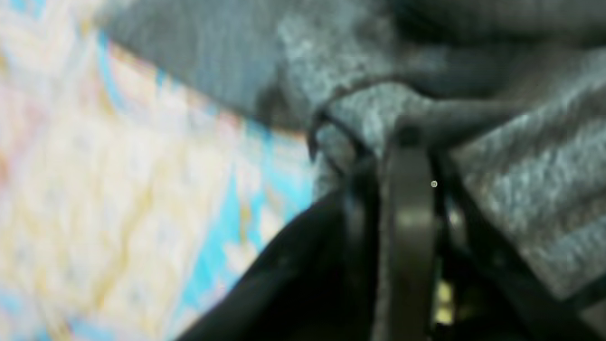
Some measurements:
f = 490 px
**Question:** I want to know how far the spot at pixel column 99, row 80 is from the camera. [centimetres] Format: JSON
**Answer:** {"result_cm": 27.3}

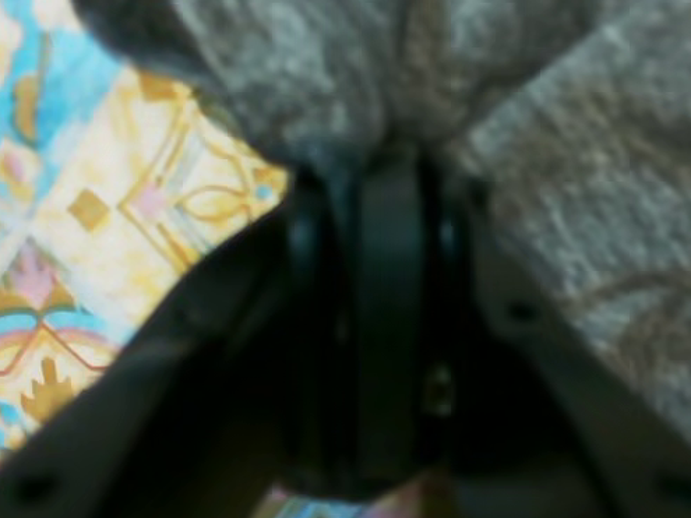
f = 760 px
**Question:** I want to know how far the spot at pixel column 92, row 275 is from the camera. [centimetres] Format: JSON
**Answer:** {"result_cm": 18.4}

